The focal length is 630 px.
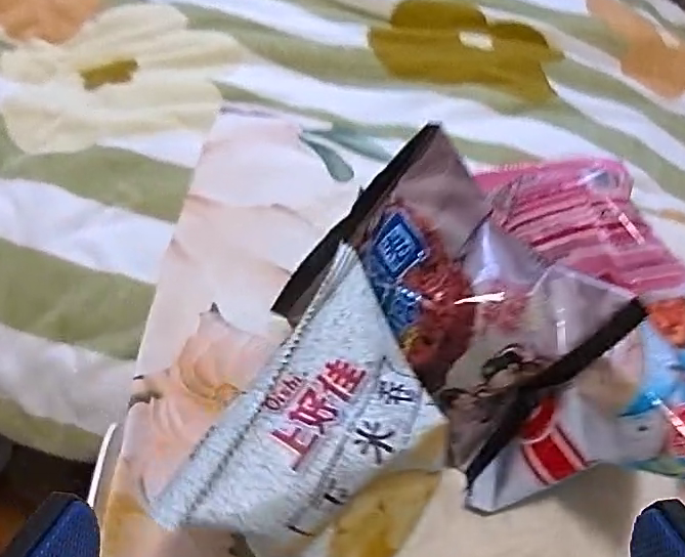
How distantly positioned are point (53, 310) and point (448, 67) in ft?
1.77

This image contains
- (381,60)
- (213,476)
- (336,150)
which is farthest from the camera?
(381,60)

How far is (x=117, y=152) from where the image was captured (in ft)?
1.93

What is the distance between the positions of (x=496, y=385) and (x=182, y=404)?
0.13m

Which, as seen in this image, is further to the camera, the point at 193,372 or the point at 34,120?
the point at 34,120

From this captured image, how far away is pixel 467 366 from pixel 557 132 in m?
0.58

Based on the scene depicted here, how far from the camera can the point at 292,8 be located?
76.8cm

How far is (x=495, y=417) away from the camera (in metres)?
0.25

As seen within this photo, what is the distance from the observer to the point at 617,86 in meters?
0.86

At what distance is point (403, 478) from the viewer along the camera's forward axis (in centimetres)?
21.1

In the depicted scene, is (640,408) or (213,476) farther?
(640,408)

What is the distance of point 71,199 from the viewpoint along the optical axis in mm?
550

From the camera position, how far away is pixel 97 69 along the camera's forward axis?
2.131ft

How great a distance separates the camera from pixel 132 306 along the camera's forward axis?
1.682 ft

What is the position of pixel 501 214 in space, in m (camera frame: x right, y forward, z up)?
(0.083, 0.323, 0.034)

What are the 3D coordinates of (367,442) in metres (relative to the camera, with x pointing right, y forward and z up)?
(0.008, 0.194, -0.052)

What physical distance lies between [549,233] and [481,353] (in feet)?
0.33

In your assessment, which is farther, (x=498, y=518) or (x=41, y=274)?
(x=41, y=274)

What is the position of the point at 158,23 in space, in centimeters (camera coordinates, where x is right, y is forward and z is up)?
(-22.3, 69.7, 31.1)

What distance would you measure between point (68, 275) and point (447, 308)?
0.40 metres

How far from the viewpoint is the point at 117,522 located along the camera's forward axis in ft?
0.73

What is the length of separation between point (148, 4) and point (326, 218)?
0.54 metres

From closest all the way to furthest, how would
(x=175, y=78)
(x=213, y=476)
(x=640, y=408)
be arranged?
1. (x=213, y=476)
2. (x=640, y=408)
3. (x=175, y=78)
